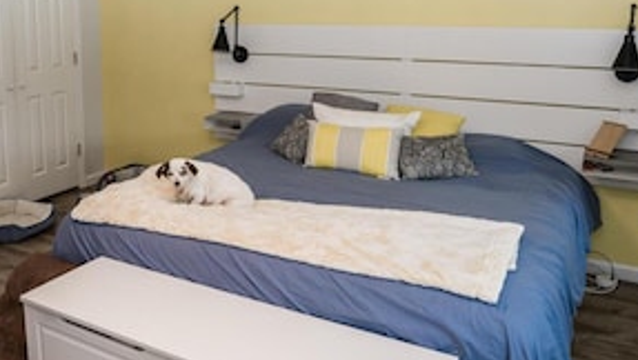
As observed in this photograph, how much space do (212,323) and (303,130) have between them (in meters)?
1.71

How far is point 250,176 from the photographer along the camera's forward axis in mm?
3283

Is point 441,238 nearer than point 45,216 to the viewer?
Yes

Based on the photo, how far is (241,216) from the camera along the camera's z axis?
8.64ft

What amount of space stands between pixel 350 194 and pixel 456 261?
842mm

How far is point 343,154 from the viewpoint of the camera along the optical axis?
3433 mm

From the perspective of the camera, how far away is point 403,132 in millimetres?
3542

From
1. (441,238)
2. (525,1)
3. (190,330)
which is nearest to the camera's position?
(190,330)

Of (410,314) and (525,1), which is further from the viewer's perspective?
(525,1)

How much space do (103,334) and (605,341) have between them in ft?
7.52

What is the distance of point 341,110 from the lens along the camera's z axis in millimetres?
3742

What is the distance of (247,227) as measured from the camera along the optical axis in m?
2.52

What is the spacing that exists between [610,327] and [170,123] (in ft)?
9.87

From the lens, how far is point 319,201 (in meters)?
2.96

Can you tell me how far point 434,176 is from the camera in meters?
3.38

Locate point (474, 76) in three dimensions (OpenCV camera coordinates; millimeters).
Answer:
(834, -596, 3859)

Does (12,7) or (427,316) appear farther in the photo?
(12,7)

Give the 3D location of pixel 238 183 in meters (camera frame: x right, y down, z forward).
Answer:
(-0.36, 0.01, 2.83)

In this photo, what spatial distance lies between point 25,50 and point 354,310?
3233mm

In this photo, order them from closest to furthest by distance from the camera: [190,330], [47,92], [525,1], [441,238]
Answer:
[190,330]
[441,238]
[525,1]
[47,92]

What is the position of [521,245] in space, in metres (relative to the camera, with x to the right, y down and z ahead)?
(0.69, 0.22, 2.58)

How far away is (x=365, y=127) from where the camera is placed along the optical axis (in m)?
3.50

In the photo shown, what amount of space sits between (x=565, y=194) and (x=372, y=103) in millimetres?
1168
